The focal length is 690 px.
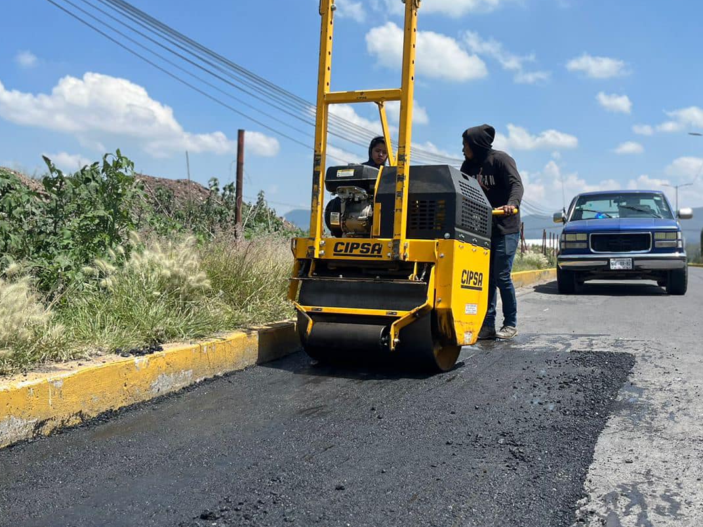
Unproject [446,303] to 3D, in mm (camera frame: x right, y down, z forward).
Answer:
(652, 271, 4687)

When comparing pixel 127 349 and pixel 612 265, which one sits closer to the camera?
pixel 127 349

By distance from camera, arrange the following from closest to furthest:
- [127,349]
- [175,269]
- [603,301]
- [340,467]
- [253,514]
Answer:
[253,514] < [340,467] < [127,349] < [175,269] < [603,301]

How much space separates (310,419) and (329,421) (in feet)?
0.35

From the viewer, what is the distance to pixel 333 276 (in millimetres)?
4990

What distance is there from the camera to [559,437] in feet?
10.8

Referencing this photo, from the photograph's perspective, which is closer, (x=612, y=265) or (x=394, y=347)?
(x=394, y=347)

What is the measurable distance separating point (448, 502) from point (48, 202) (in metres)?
4.64

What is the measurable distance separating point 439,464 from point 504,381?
170 cm

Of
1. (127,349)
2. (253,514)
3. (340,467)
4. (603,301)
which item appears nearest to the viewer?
(253,514)

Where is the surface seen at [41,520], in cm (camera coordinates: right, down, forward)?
(-108, 90, 253)

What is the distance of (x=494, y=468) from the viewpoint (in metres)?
2.88

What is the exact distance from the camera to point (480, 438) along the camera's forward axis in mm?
3291

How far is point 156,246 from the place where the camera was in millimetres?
5730

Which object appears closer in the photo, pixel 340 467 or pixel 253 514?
pixel 253 514

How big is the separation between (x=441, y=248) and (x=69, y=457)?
2.62 metres

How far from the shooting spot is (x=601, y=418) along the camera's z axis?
362 centimetres

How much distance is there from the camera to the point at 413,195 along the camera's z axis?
5.05 meters

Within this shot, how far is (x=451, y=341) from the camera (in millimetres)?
4804

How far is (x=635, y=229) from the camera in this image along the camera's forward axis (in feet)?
36.9

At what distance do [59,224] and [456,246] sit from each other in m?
3.20

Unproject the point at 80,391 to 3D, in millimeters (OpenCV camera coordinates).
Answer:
(-1410, 667, 3735)

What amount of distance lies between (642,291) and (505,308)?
23.4ft
